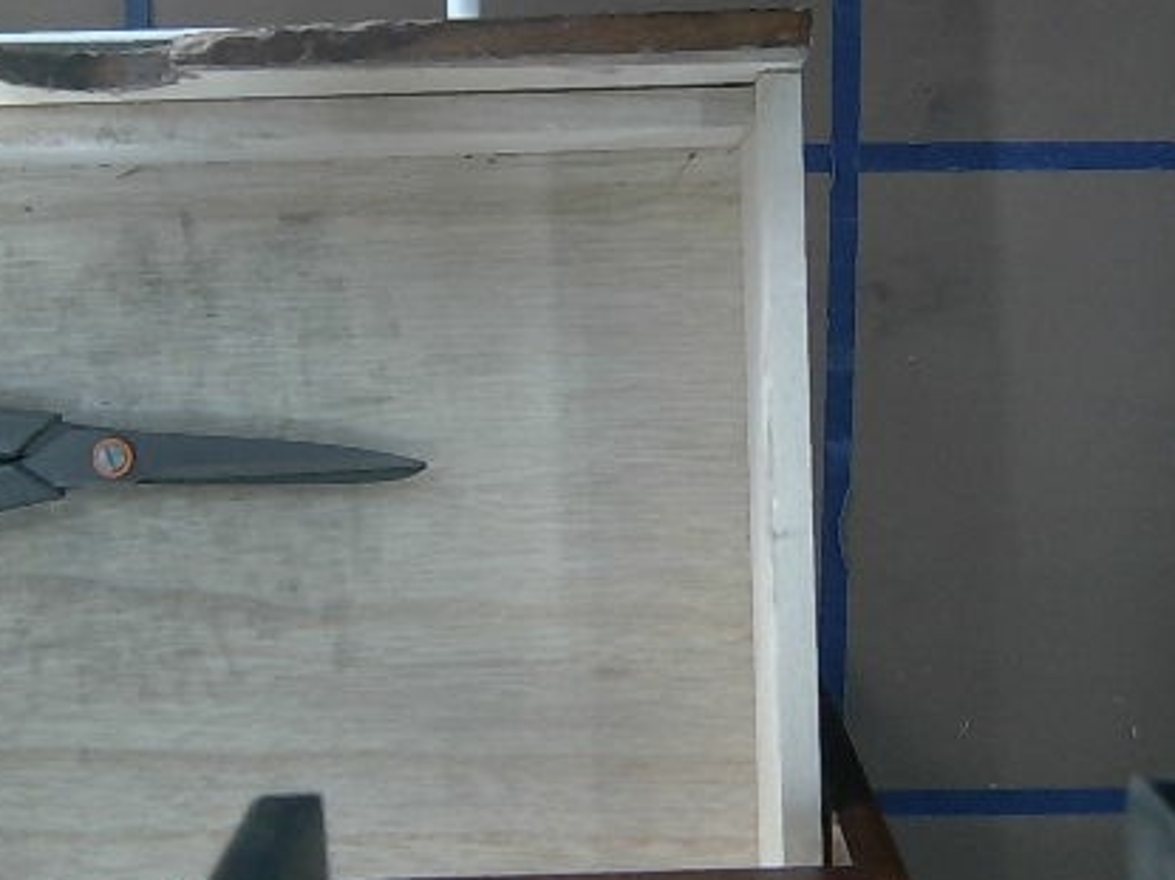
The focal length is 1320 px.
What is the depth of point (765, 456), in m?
0.307
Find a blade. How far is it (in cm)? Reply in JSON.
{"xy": [77, 456], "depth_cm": 34.0}
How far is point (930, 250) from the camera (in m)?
0.459
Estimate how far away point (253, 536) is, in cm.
34.8
